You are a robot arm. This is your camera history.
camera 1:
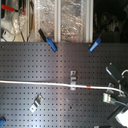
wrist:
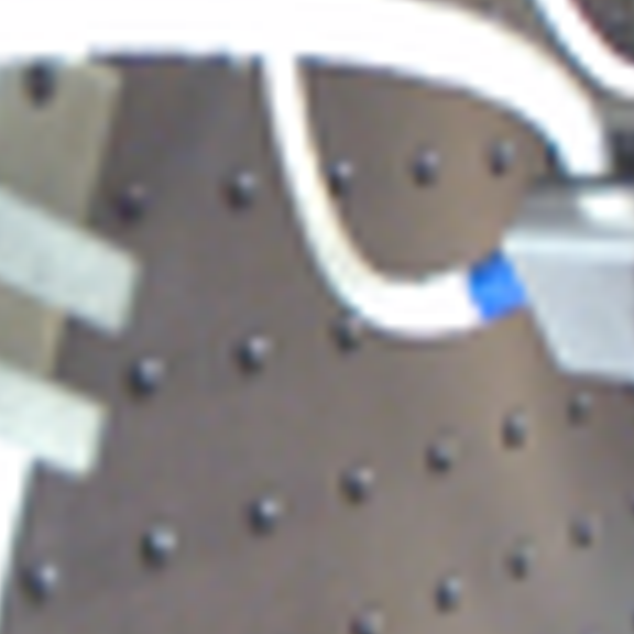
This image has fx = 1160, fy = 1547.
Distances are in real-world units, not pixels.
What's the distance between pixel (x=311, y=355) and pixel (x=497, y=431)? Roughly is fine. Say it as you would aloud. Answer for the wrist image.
six centimetres
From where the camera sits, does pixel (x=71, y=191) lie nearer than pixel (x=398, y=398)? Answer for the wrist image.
yes
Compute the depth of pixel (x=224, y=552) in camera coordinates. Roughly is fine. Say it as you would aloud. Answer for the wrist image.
twenty-four centimetres
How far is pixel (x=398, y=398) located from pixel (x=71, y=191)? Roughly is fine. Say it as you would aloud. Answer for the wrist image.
nine centimetres
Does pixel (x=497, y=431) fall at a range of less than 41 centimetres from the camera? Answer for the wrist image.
yes
